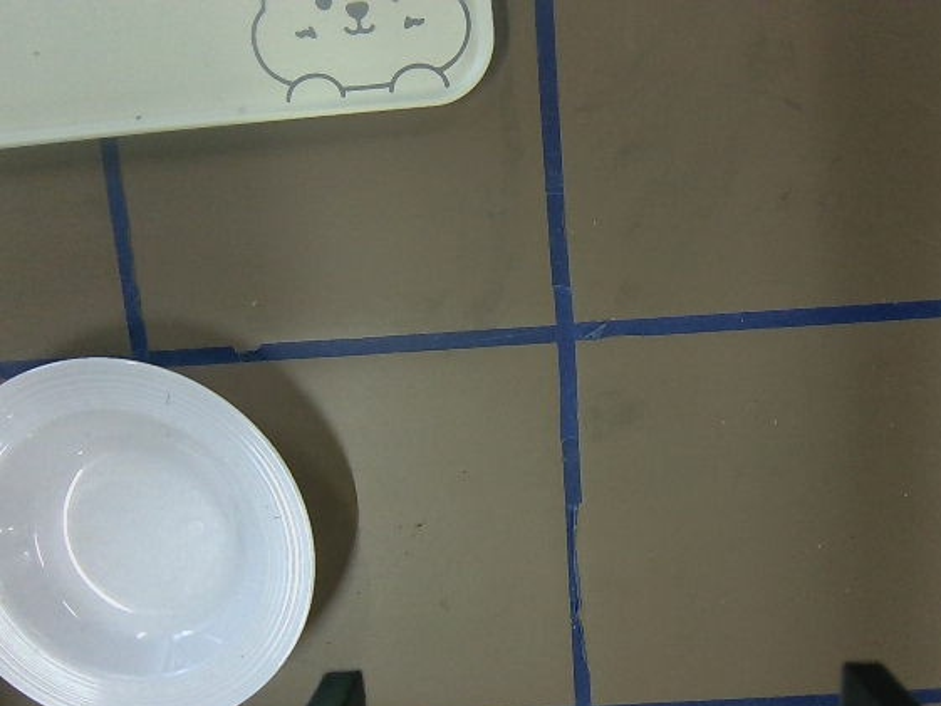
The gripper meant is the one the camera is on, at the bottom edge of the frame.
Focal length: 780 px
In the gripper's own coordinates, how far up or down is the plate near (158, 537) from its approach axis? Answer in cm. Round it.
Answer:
Shift 6cm down.
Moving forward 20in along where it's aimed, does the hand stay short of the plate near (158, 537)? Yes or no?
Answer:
no
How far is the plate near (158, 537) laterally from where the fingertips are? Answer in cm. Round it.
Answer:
It's 24cm left.
